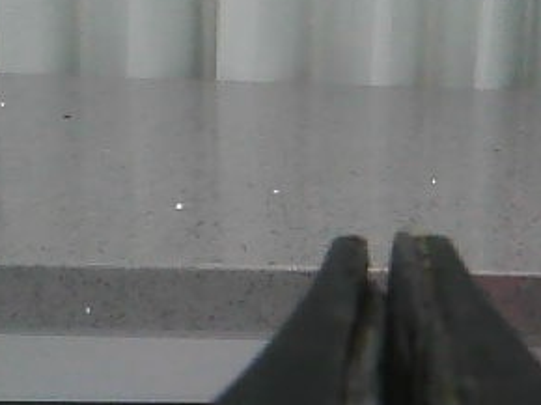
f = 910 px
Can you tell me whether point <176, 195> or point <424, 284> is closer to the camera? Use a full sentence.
Of point <176, 195> and point <424, 284>, the one in front from the camera's view is point <424, 284>.

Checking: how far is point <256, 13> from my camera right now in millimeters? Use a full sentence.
The picture puts point <256, 13> at a depth of 1094 mm.

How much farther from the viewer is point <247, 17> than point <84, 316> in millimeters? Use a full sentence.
The additional distance from the camera to point <247, 17>, beyond point <84, 316>, is 533 mm.

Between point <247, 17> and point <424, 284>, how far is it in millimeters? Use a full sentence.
From point <424, 284> to point <247, 17> it is 1024 mm.

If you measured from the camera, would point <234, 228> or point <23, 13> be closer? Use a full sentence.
Between point <234, 228> and point <23, 13>, the one that comes first in depth is point <234, 228>.

